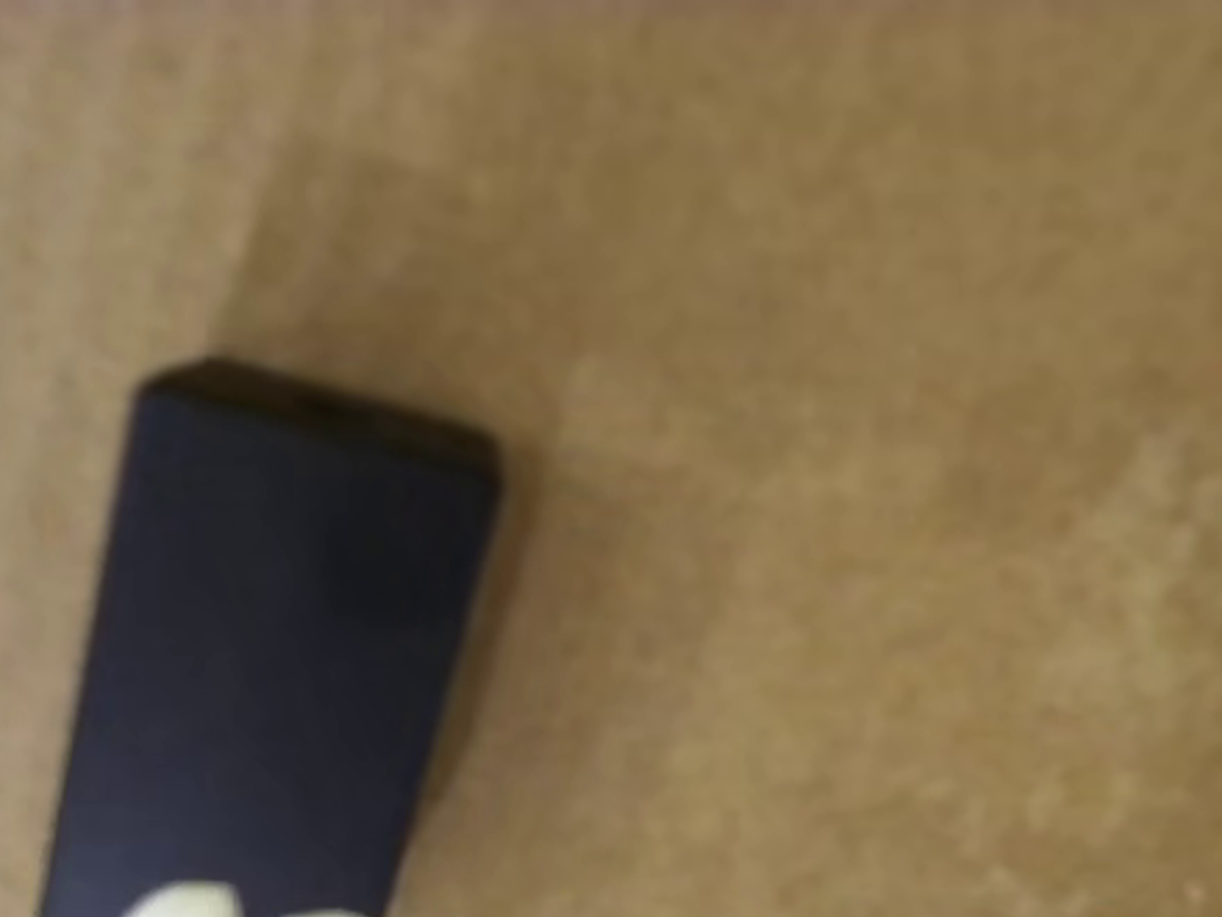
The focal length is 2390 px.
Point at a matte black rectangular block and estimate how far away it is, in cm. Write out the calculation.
Position in the image: (298, 529)
Edge pixels: (86, 656), (434, 731)
Apparent size = sqrt((434 - 86)^2 + (731 - 656)^2) = 356 px
Physical size: about 1.8 cm
Distance from the camera = focal length * physical size / apparent size = 2390 * 1.8 / 356 = 12.1 cm
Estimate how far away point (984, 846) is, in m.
0.149
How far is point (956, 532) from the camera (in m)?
0.139
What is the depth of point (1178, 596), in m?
0.142
